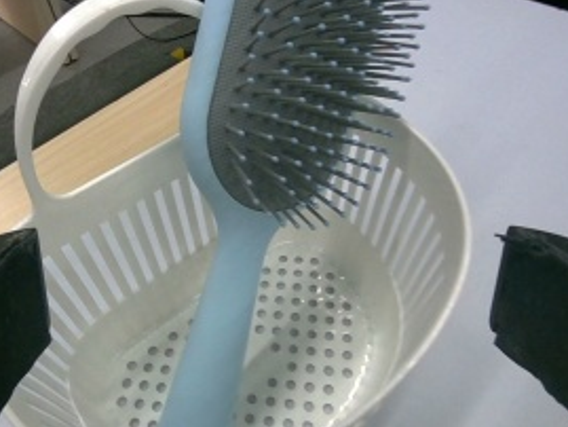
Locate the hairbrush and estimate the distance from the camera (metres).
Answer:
(250,165), 0.144 metres

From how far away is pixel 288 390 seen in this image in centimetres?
21.1

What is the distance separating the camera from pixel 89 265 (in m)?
0.18

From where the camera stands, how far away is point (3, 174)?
1.072 ft

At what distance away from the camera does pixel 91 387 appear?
196mm

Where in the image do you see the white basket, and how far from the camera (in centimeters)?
[417, 199], 17.6 centimeters

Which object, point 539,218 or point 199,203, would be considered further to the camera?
point 539,218

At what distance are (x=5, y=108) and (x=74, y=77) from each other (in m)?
0.26

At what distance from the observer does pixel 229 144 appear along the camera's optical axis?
139mm

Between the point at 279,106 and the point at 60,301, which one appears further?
the point at 60,301

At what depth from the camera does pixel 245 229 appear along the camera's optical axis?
0.16 m

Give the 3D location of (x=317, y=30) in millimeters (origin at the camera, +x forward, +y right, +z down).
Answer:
(137, 10, -54)

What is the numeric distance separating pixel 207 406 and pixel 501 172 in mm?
240

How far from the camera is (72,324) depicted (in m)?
0.18

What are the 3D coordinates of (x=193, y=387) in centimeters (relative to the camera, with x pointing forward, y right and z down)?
(15.7, -3.2, 6.1)

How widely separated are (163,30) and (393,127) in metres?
1.80

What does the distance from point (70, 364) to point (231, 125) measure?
12.4cm

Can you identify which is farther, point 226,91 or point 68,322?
point 68,322

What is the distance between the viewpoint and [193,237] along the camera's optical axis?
0.700 feet
